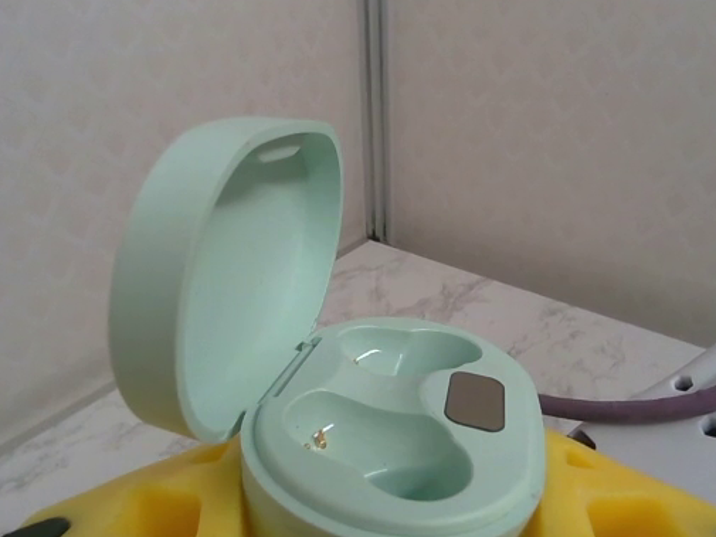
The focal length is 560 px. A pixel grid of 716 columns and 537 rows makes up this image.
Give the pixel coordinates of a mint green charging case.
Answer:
(393,481)

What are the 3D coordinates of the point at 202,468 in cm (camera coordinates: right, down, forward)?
(-2.2, 2.8, 7.7)

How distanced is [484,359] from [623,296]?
796 mm

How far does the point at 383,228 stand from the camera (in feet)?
3.38

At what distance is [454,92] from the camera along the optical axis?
2.800 ft

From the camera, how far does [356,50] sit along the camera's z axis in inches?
34.63

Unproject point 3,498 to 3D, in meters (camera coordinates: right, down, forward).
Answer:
(-0.336, 0.218, 0.529)

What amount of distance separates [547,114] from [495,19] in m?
0.15

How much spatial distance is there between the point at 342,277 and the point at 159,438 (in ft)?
1.25

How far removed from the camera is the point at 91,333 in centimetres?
65.6

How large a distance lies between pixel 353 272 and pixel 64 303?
41.4 centimetres

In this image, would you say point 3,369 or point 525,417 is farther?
point 3,369

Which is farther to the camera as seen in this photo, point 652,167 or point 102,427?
point 652,167

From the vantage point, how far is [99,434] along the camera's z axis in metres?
0.60

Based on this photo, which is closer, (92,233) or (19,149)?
(19,149)

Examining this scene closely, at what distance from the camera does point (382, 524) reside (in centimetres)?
5.9

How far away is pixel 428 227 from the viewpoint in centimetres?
98.2

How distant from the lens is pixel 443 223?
0.96 m
